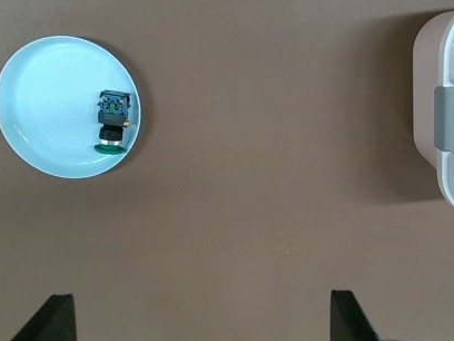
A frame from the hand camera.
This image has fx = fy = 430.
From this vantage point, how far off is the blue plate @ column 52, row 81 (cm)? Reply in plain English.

Roughly 55.4 centimeters from the viewpoint.

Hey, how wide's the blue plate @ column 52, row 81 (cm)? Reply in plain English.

Around 18.6 centimeters across.

